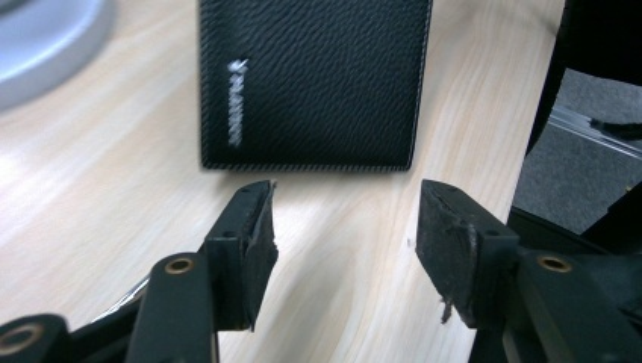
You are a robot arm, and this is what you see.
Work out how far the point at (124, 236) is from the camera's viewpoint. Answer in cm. around 14.2cm
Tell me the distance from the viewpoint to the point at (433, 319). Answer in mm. around 137mm
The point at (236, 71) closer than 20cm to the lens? yes
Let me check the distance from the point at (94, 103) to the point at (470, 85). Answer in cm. around 22.5cm
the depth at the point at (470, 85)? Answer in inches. around 8.4in
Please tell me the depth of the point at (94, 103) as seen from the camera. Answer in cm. around 17.8cm
